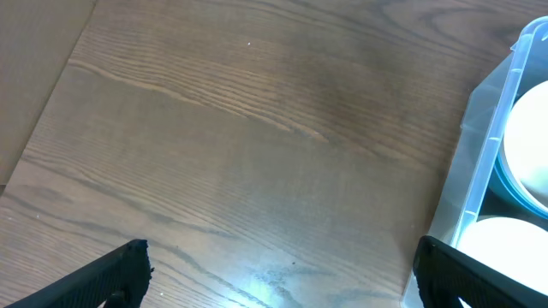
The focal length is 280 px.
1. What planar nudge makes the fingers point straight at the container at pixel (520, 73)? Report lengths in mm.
right: 247 mm, up: 24 mm
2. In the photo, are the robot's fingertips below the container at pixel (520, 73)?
yes
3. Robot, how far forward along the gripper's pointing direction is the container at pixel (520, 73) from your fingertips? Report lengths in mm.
216 mm
